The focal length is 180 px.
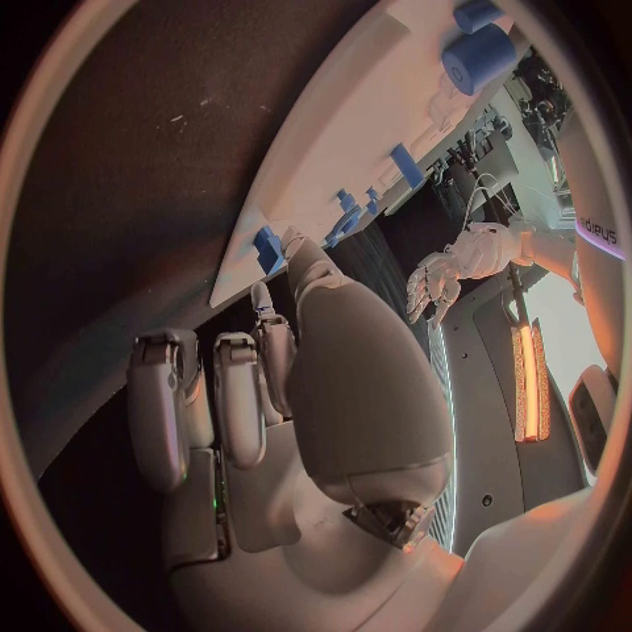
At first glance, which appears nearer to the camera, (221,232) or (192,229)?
(192,229)

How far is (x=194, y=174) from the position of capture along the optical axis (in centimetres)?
4.8

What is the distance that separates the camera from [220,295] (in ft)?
0.531

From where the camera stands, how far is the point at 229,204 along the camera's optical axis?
0.078 metres

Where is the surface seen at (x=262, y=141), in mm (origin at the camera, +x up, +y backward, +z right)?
(60, -60, -21)

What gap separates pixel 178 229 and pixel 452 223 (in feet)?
9.341

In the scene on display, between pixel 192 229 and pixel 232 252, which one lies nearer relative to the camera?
pixel 192 229

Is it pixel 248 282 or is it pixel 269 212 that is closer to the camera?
pixel 269 212

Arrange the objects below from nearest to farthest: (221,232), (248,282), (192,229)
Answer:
(192,229)
(221,232)
(248,282)

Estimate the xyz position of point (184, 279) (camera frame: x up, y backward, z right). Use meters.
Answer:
(0.019, -0.095, -0.080)

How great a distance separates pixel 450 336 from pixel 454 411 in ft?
3.775

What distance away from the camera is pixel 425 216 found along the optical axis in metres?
2.059

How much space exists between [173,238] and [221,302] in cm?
12.8

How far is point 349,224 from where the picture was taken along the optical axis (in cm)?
28.4

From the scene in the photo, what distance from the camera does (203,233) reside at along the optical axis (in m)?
0.078

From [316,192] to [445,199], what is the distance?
8.807 feet

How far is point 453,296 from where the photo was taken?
34.4 centimetres

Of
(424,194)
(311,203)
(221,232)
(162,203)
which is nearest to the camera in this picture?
(162,203)

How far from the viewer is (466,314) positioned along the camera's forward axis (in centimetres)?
213.9

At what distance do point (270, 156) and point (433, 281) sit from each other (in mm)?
433

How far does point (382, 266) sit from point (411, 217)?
122.6 cm

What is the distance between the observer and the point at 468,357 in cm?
165.0

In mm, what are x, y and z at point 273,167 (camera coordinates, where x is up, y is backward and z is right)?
(58, -74, -19)
